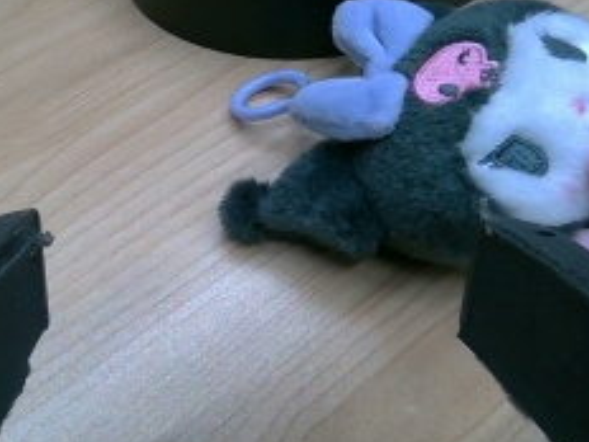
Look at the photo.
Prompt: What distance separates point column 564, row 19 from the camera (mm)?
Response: 143 millimetres

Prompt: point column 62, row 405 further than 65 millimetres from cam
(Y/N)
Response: Y

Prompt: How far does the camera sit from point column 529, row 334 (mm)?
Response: 85 millimetres

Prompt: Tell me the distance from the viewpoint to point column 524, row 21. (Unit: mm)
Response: 141 millimetres

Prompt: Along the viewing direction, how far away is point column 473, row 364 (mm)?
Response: 143 millimetres

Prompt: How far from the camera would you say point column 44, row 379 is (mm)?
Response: 130 millimetres

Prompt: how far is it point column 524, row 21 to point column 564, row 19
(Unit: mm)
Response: 10 millimetres

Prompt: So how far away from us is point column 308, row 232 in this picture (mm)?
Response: 144 millimetres

